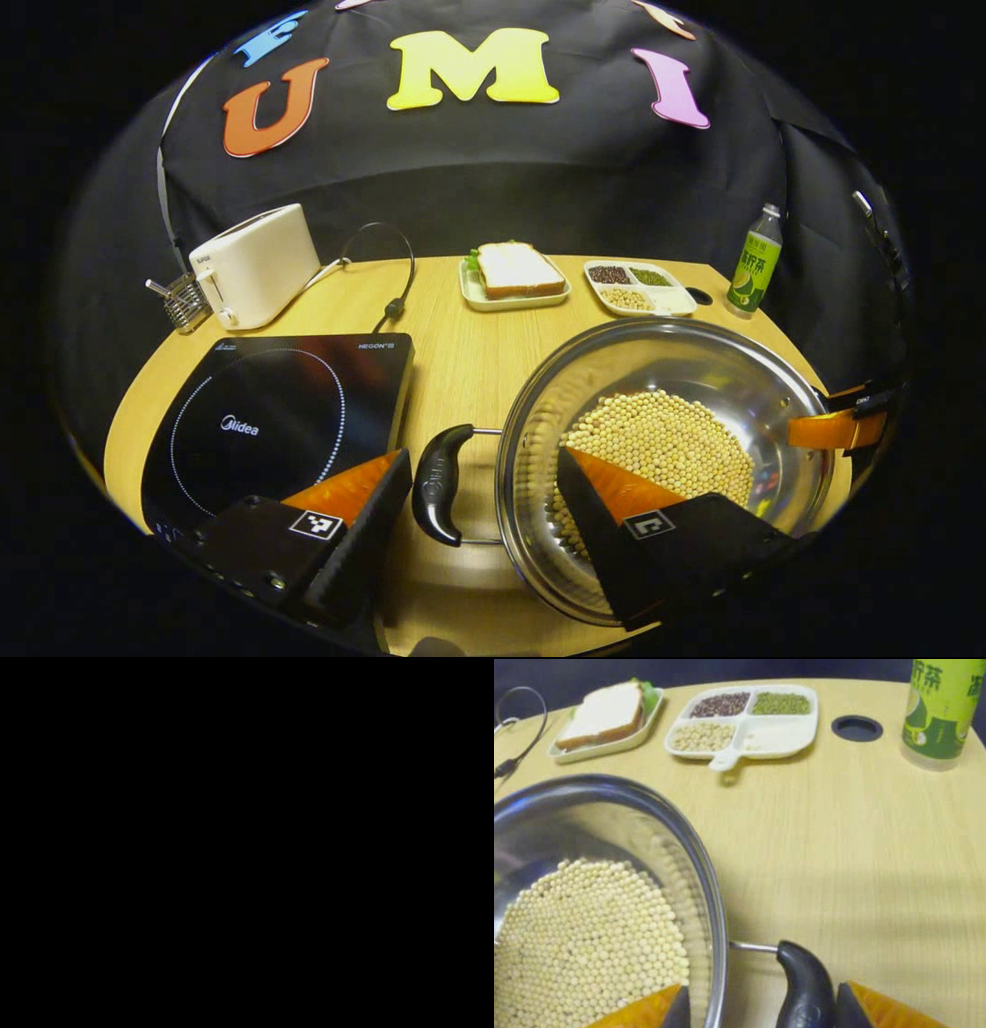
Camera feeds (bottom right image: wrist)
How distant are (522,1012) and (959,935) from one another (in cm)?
31.5

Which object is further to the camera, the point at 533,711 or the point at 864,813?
the point at 533,711

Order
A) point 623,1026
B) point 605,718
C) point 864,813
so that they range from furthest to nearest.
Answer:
point 605,718, point 864,813, point 623,1026

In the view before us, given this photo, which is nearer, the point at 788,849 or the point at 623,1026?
the point at 623,1026

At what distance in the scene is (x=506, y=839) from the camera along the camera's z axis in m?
0.23

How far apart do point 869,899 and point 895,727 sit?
248 mm

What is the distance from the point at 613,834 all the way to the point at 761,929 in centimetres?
12.7

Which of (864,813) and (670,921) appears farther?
(864,813)

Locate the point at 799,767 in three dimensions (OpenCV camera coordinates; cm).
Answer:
(5.6, -8.3, 31.8)

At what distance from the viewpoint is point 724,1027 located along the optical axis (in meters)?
0.18

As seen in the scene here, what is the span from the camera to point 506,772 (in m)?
0.42

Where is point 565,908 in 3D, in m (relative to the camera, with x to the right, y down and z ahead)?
(-0.135, 0.055, 0.237)

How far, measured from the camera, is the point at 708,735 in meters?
0.36

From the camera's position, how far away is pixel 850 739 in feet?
1.11

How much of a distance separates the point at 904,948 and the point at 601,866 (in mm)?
227

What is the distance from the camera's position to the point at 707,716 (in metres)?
0.39

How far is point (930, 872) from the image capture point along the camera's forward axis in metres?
0.22

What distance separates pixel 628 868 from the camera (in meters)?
0.24

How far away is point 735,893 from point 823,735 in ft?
0.74

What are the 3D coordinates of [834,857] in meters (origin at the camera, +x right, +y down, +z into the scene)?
(0.069, 0.012, 0.245)

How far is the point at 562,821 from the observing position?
23.7 cm

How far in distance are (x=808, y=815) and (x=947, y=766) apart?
15.5 centimetres

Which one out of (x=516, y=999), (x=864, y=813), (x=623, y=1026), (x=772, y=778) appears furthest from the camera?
(x=772, y=778)
